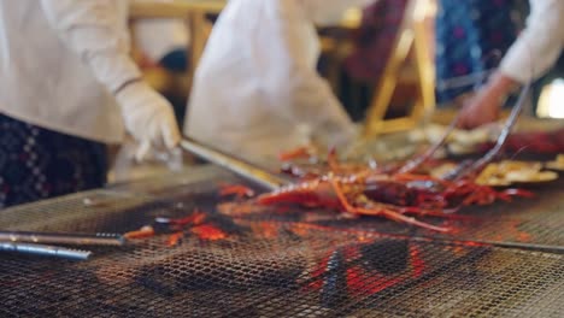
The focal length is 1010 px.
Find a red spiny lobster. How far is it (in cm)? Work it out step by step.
Pixel: (399, 187)
Edge pixels: (257, 201), (527, 192)
Apparent size = √((527 − 257)² + (201 − 192)²) = 270 px
Physical size ≈ 43.4 cm
Distance from the camera = focal length × physical size / apparent size = 1010 × 43.4 / 270 = 162.3 cm
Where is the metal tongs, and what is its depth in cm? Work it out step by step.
Pixel: (235, 165)
Edge pixels: (181, 141), (286, 184)
Apparent size = √((286 − 181)² + (184 − 141)²) = 113 px
Physical size ≈ 18.8 cm
Distance from the camera = focal length × physical size / apparent size = 1010 × 18.8 / 113 = 168.0 cm
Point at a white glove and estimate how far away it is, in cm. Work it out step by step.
Pixel: (148, 118)
Edge pixels: (128, 84), (169, 149)
Apparent size = √((169 − 128)² + (149 − 84)²) = 77 px
Physical size ≈ 13.1 cm
Distance from the camera = focal length × physical size / apparent size = 1010 × 13.1 / 77 = 171.8 cm
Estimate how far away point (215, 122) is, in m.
2.129
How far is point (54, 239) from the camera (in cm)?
142.6
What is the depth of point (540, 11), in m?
1.938
